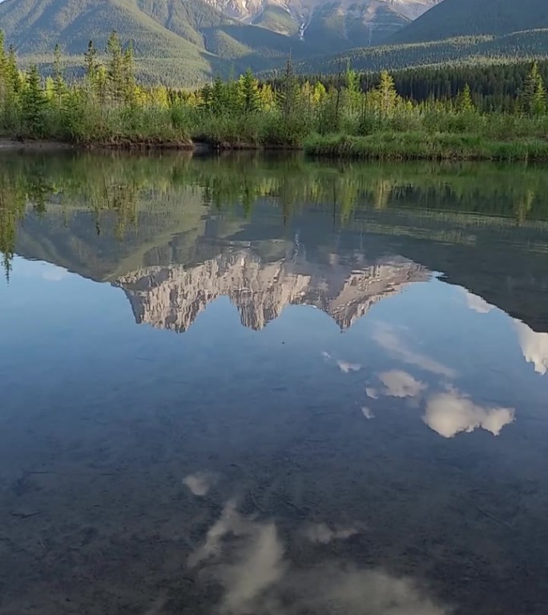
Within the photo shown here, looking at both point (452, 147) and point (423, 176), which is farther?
point (452, 147)

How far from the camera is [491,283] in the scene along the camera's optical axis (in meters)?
8.42

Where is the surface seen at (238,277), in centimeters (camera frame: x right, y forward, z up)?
(-46, 835, 39)

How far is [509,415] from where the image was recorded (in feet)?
15.3

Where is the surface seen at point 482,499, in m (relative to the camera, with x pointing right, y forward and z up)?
(1.15, 3.59, -1.06)

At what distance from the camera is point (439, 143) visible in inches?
1594

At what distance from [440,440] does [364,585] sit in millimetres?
1619

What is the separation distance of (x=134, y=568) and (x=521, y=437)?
269 cm

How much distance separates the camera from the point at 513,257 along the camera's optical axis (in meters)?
10.1

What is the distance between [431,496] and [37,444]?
2.38 m

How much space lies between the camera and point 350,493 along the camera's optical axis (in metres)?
3.59

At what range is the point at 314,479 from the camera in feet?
12.2

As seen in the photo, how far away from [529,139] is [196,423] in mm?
44387

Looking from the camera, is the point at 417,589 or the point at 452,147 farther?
the point at 452,147

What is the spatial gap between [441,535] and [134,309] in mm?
4429

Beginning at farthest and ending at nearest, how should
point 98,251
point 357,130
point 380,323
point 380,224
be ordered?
1. point 357,130
2. point 380,224
3. point 98,251
4. point 380,323

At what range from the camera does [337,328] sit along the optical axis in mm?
6516

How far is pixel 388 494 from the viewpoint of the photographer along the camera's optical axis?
360 cm

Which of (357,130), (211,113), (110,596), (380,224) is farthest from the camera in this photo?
(211,113)

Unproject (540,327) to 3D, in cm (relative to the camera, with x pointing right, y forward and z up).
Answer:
(269, 657, -20)

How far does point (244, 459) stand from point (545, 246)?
889 centimetres

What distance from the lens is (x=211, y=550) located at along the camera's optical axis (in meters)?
3.08

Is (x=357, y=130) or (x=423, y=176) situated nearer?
(x=423, y=176)
